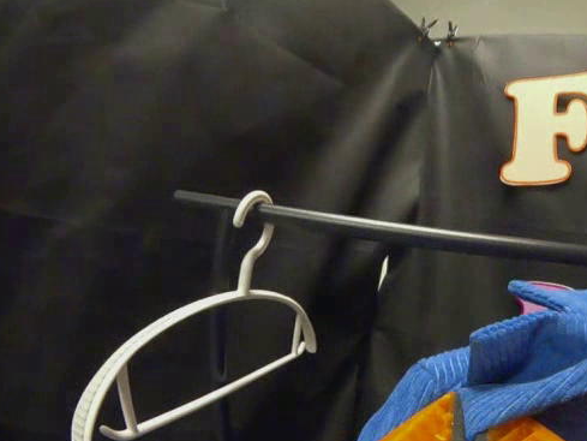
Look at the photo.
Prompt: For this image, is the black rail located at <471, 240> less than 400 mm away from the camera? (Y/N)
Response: Y

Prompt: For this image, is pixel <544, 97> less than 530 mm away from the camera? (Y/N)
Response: N

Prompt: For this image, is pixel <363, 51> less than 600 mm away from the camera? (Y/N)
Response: N

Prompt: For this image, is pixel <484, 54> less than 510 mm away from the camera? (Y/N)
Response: N

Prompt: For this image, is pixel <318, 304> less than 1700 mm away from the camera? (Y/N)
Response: Y

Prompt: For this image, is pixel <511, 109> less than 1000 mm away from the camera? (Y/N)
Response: Y

